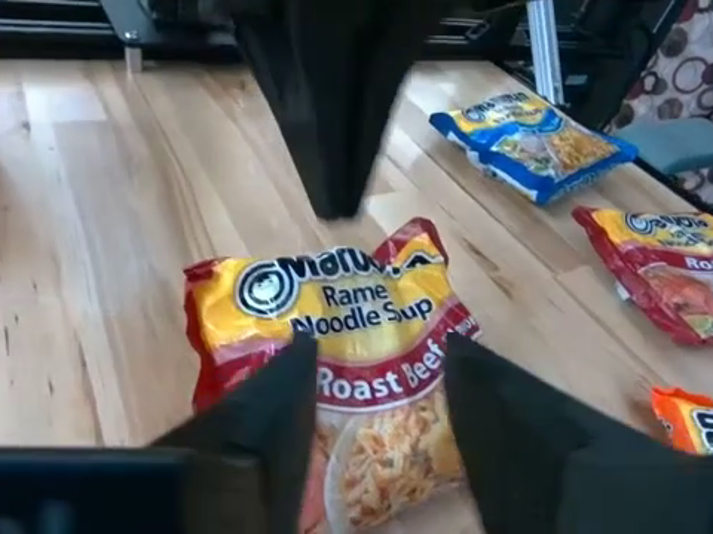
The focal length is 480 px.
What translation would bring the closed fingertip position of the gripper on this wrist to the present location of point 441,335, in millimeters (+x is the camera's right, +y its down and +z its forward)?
(27, 7, 83)

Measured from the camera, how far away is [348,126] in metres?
0.145

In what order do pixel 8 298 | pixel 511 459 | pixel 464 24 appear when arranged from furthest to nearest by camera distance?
pixel 464 24 → pixel 8 298 → pixel 511 459

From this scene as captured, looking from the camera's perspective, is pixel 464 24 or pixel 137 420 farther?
pixel 464 24

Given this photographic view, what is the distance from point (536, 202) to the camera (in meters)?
0.358

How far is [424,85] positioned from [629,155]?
7.90 inches

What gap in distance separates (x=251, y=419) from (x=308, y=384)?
0.019 m

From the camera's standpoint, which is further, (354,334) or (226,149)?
(226,149)

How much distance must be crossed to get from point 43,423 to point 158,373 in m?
0.043

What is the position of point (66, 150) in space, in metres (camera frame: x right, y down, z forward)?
(-0.175, -0.070, 0.283)

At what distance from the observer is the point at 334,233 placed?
0.952ft

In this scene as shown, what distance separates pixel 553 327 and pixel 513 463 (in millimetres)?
224

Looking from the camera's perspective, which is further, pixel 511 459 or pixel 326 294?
pixel 326 294

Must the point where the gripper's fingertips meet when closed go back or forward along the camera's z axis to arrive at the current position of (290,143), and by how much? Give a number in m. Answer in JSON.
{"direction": "forward", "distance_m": 0.048}

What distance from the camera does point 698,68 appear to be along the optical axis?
1.874 m

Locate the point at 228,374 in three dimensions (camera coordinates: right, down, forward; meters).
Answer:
(-0.043, 0.036, 0.158)

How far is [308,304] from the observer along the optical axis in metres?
0.171

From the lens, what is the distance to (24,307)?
0.666 feet

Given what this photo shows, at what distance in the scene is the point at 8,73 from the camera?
32.6 centimetres

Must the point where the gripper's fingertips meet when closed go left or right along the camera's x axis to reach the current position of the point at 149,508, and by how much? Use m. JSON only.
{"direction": "left", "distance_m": 0.022}

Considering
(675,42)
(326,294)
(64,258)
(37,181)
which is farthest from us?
(675,42)

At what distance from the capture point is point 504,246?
32.4cm

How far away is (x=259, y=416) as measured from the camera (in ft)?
0.215

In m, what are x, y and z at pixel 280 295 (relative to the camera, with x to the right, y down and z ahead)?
(-0.027, 0.010, 0.170)

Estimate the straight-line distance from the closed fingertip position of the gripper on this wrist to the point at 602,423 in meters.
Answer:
0.051

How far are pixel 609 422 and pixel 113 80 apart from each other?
1.288ft

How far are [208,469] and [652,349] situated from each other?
31.3 cm
